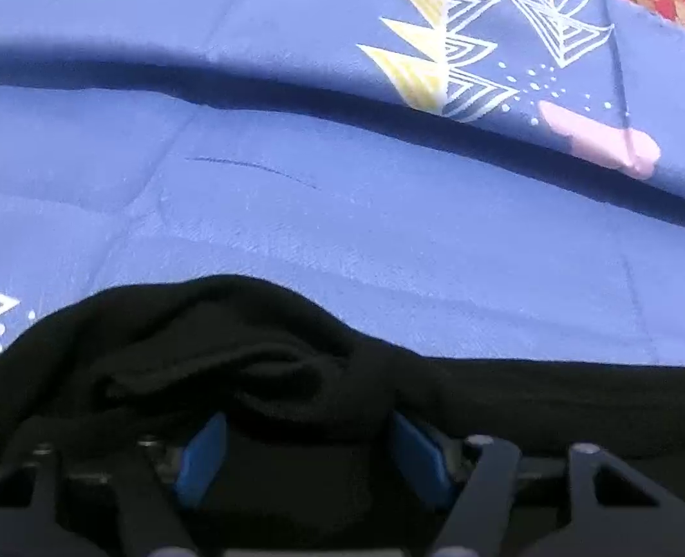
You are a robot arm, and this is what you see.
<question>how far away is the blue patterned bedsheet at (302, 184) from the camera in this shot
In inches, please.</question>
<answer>The depth is 9.0in.</answer>
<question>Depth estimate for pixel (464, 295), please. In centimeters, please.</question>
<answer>Looks like 20.0cm.</answer>
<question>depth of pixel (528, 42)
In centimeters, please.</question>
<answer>26.8cm.</answer>
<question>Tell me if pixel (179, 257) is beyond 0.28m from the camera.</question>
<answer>No</answer>
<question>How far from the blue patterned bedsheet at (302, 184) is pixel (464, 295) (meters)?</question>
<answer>My estimate is 0.092m.</answer>
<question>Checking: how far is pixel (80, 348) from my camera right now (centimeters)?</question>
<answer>11.7cm or so.</answer>
